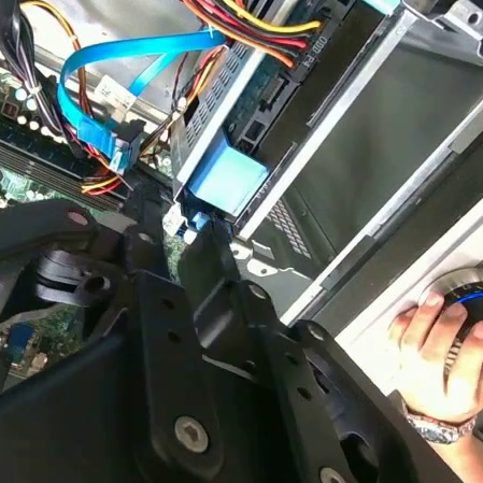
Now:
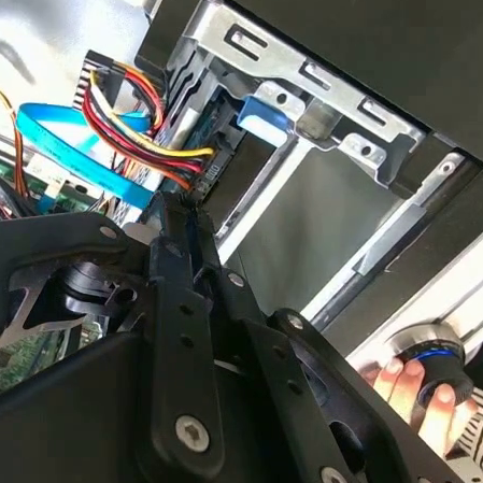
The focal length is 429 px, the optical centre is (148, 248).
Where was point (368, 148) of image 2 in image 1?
[475, 16]
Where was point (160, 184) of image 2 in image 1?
[257, 70]
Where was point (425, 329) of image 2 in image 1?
[467, 273]
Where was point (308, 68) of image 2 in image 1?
out of view
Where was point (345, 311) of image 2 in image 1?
[439, 190]
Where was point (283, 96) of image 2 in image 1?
out of view
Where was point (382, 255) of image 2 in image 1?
[480, 129]
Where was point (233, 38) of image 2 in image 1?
out of view
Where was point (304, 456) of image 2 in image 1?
on the gripper
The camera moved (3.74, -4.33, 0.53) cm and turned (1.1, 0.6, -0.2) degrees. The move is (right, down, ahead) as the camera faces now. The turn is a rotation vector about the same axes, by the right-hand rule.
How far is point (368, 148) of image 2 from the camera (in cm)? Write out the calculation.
Same point in image 1: (475, 16)
Lens distortion: small
Corrected for the turn = (475, 16) rotated by (-1.1, -0.6, 0.2) degrees = (466, 29)
Shift in y = 29 - 148 = -119 px
Pixels from centre = 29 - 248 = -219 px
Depth = (focal length × move down - pixels from centre × move ahead) / shift = (429 × (-4.33) - (-219) × 0.53) / (-119) = (-1857.57 - (-116.07)) / (-119) = -1741.5 / (-119) = 14.6 cm
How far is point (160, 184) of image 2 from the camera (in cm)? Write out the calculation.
Same point in image 1: (257, 70)
Lens distortion: small
Corrected for the turn = (257, 70) rotated by (-1.1, -0.6, 0.2) degrees = (252, 80)
Shift in y = 80 - 184 = -104 px
Pixels from centre = 80 - 248 = -168 px
Depth = (focal length × move down - pixels from centre × move ahead) / shift = (429 × (-4.33) - (-168) × 0.53) / (-104) = (-1857.57 - (-89.04)) / (-104) = -1768.53 / (-104) = 17.0 cm
